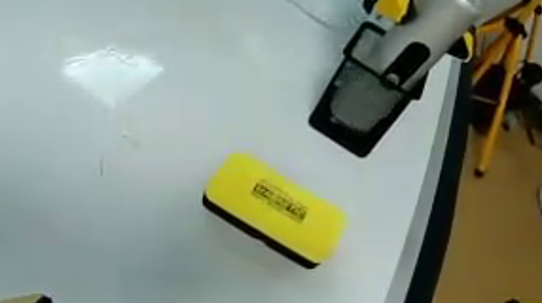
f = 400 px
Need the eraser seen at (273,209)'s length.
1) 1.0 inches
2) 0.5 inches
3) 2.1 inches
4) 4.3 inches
4) 4.3 inches
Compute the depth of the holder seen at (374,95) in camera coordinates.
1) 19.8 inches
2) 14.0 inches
2) 14.0 inches
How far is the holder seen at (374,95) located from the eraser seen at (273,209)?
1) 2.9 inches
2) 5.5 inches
2) 5.5 inches
